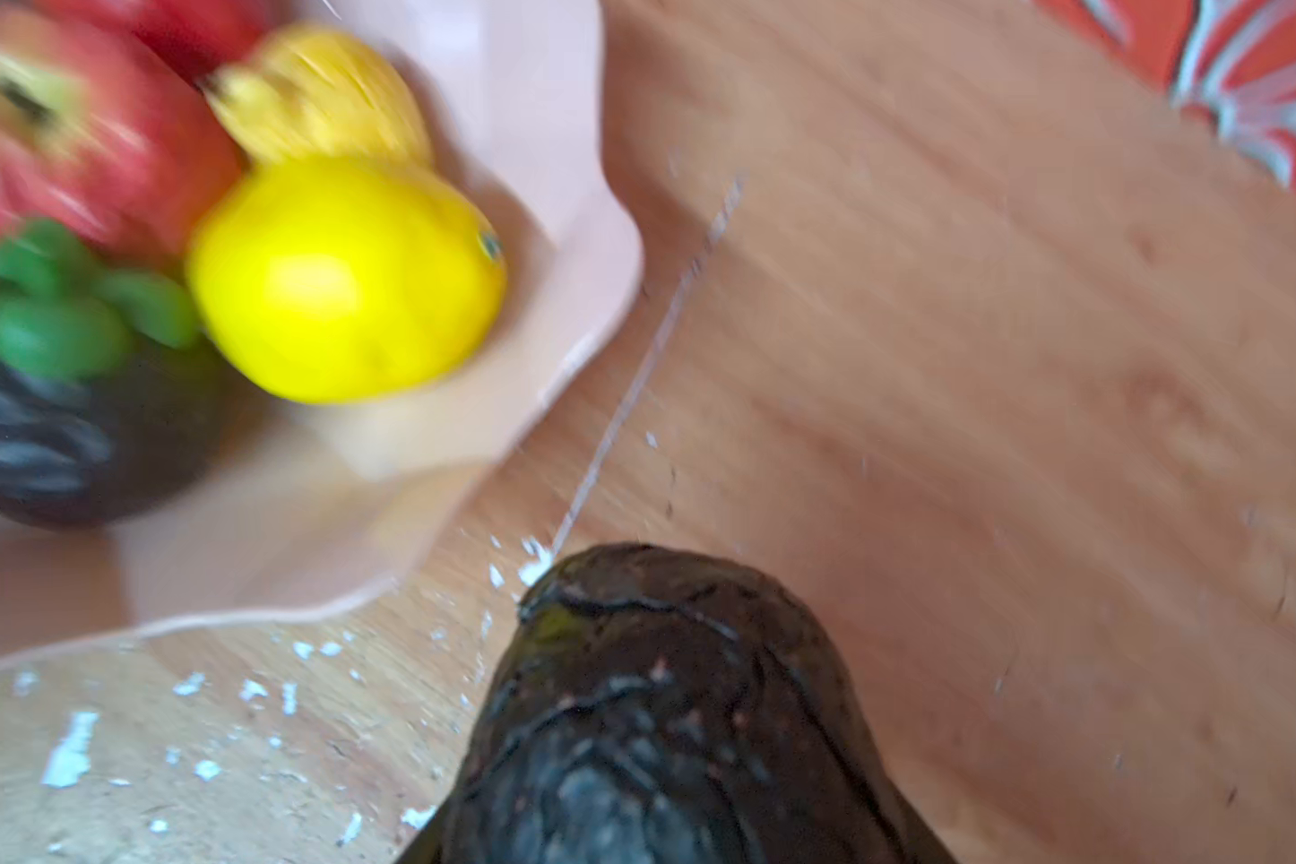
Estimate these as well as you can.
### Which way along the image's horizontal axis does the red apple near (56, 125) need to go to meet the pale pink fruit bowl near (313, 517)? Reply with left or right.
right

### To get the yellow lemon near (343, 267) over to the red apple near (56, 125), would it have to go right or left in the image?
left

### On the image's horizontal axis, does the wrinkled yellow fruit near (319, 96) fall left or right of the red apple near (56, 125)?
right

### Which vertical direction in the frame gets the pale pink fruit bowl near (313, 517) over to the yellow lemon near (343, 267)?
up

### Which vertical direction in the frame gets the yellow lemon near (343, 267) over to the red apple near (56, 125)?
up

